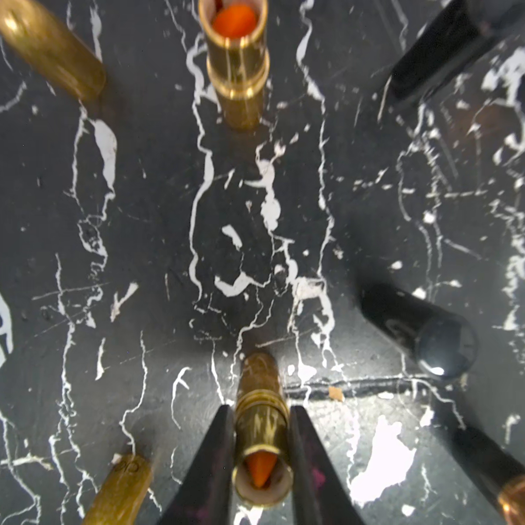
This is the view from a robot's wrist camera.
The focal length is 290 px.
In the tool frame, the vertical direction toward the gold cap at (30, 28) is up.
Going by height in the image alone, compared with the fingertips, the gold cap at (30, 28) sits higher.
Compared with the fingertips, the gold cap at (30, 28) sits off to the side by 2.9 inches to the left.
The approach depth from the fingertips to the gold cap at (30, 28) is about 1.9 inches.
